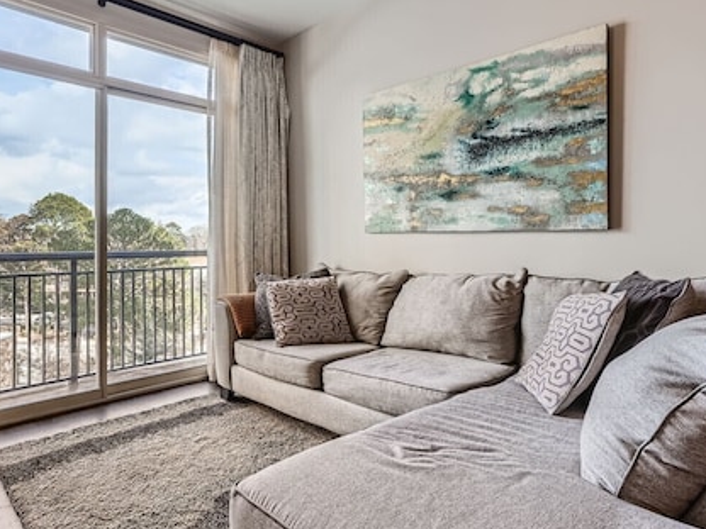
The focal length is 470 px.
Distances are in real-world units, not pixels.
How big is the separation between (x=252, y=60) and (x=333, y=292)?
6.49ft

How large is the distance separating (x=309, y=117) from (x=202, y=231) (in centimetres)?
125

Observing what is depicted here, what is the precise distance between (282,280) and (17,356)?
6.15 ft

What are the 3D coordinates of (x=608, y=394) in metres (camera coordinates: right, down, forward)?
(0.61, 0.31, 1.24)

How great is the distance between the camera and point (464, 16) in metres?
2.81

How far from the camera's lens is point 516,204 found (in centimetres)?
264

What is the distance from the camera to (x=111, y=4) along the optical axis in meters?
2.86

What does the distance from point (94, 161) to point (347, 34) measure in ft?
6.58

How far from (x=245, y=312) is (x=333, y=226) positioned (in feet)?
3.34

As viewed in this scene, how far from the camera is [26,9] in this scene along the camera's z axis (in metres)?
2.56

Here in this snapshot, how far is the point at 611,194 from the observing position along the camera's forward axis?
2.37 metres

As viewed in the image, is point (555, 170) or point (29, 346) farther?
point (29, 346)

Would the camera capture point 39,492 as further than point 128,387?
No

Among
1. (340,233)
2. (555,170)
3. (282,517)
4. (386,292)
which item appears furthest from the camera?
(340,233)

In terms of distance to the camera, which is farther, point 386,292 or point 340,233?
point 340,233

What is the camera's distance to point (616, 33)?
2.32 meters

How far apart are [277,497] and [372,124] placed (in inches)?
105

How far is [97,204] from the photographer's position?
291 cm

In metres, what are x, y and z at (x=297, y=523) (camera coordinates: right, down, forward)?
(-0.12, 0.54, 1.00)

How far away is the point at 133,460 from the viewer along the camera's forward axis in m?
2.13

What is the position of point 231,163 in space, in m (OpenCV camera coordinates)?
(-0.94, -0.77, 3.49)

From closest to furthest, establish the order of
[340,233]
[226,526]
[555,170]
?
[226,526], [555,170], [340,233]

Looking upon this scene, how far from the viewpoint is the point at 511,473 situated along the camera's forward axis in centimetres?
116
